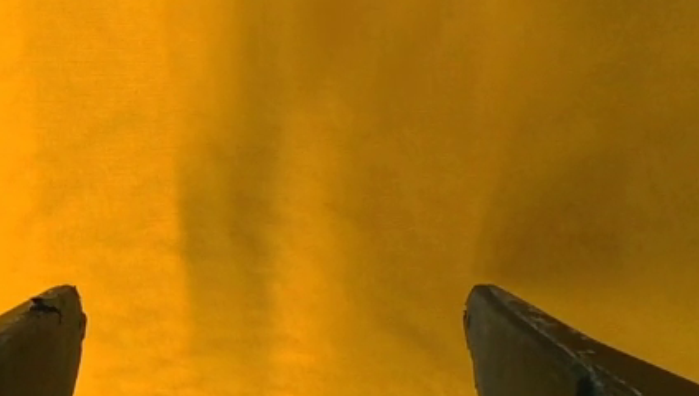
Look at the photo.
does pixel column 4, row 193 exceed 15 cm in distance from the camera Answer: yep
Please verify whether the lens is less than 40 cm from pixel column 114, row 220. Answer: yep
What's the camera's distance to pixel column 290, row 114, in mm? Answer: about 171 mm
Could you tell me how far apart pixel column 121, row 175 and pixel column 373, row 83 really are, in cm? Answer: about 7.8 cm
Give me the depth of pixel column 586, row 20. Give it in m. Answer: about 0.144 m
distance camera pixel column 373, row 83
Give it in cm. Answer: about 16.2 cm
